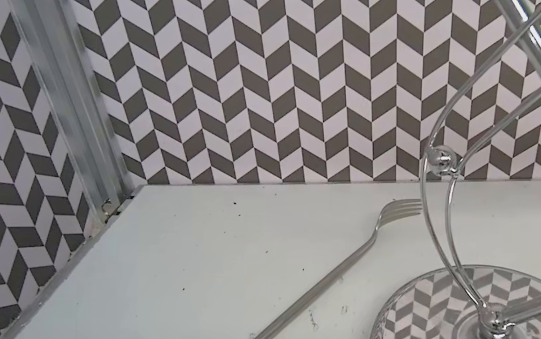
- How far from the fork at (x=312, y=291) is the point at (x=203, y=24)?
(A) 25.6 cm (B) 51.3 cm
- (A) 25.6 cm
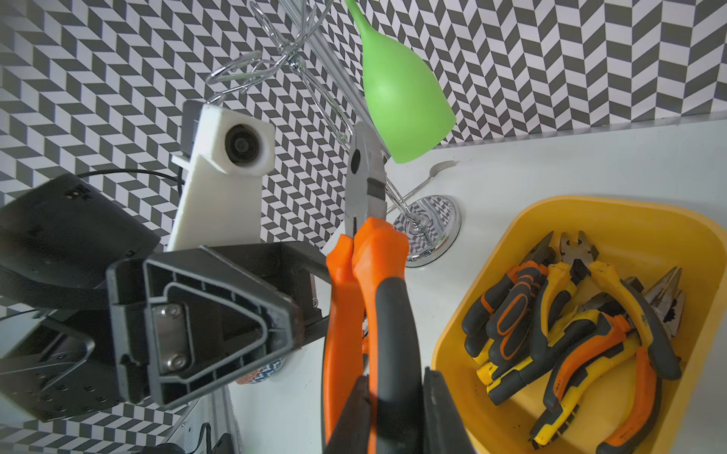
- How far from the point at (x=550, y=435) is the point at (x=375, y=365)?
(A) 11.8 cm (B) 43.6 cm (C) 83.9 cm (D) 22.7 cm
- (D) 22.7 cm
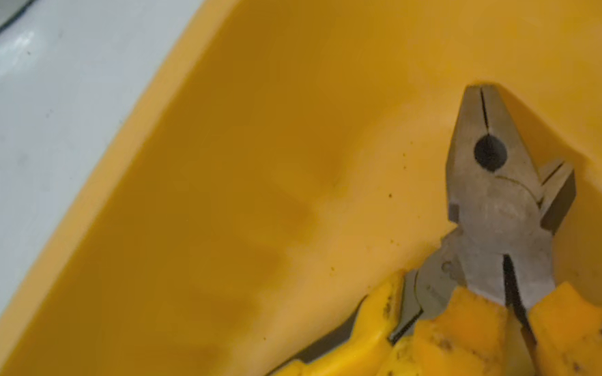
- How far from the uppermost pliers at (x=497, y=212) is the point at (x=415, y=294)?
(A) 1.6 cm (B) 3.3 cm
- (B) 3.3 cm
